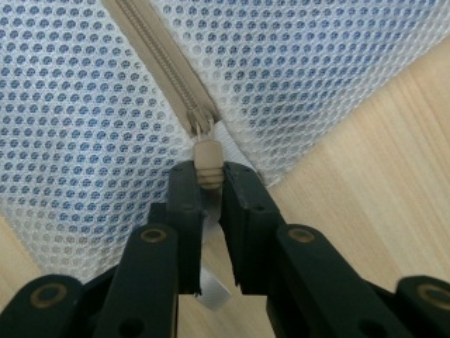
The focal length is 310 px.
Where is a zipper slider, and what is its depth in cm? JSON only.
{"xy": [208, 158], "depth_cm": 9.9}
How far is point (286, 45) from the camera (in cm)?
9.7
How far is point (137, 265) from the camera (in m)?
0.06
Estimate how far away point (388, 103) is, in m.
0.13
